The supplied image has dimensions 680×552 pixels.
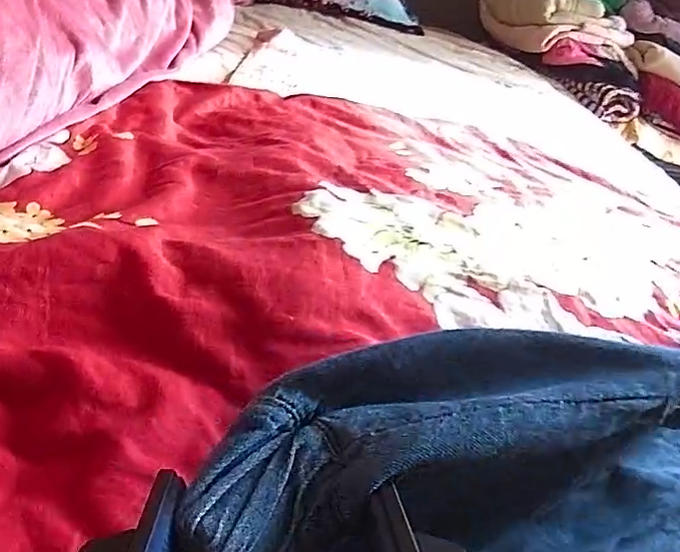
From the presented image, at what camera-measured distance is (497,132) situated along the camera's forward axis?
756 mm

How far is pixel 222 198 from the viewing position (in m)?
0.389

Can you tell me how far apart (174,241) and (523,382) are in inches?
8.09

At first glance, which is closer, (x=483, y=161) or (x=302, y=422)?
(x=302, y=422)

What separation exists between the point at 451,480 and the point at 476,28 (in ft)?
6.939

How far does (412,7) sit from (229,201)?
5.789ft

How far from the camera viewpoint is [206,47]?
2.752ft

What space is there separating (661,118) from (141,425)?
184.5 cm

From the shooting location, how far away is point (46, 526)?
176 mm

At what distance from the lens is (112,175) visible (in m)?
0.400

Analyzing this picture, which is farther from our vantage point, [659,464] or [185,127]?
[185,127]

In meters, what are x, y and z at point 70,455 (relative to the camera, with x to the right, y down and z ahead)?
(-0.099, 0.065, 0.206)

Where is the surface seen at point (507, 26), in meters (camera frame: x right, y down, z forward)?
(0.540, -0.792, 1.798)

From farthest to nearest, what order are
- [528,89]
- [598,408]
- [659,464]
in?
[528,89] → [659,464] → [598,408]

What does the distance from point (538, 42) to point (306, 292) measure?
1636mm

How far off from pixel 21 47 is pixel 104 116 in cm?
15.0

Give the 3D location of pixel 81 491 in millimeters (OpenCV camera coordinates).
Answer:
(-91, 75, 195)

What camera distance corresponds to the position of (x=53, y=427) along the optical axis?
0.213m

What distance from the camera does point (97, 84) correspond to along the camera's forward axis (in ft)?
1.631

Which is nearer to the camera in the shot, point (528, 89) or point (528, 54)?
point (528, 89)

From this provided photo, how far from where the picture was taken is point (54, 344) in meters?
0.236

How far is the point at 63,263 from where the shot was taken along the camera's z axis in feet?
0.833

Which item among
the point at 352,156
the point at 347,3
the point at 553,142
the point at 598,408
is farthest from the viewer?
the point at 347,3
